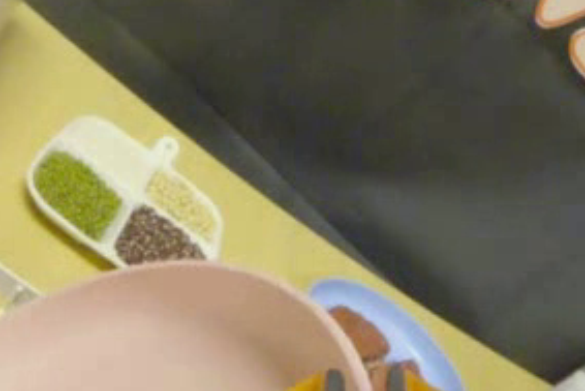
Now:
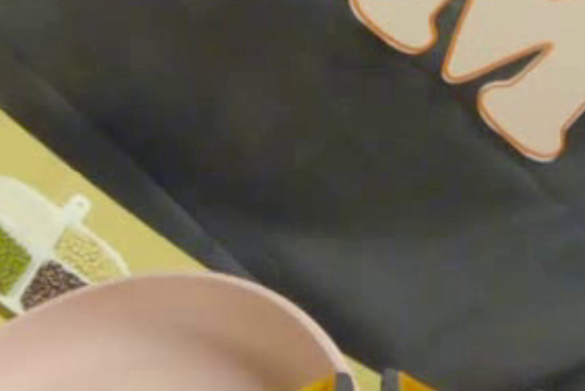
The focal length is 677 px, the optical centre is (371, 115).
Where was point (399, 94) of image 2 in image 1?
[491, 37]
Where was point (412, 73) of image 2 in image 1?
[505, 16]
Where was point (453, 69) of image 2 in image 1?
[547, 13]
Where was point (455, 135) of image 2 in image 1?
[545, 81]
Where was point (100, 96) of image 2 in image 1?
[183, 38]
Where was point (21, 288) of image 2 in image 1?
[115, 233]
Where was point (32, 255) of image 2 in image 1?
[123, 198]
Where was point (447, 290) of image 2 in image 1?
[532, 243]
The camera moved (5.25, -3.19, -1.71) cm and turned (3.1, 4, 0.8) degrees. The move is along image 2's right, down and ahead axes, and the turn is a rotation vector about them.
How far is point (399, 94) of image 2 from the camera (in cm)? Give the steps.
In image 1: (491, 37)
Lens distortion: too large to triangulate
Estimated depth ≈ 78.9 cm
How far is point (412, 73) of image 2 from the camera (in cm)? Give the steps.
In image 1: (505, 16)
Lens distortion: too large to triangulate
Estimated depth ≈ 78.4 cm
